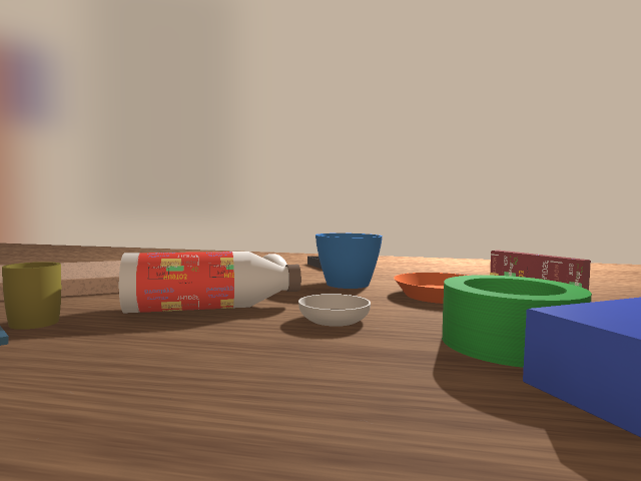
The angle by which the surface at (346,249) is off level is 80 deg.
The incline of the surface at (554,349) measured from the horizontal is 90 deg.
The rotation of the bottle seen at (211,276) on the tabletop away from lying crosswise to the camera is 15 deg.
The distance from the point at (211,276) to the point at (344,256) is 19 centimeters.
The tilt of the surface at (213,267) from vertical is 36 deg.
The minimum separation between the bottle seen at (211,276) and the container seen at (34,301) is 5 centimeters.
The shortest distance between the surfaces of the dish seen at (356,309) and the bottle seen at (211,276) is 3 centimeters.
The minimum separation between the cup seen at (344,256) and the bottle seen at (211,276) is 9 centimeters.
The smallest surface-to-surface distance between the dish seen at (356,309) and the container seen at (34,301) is 22 centimeters.
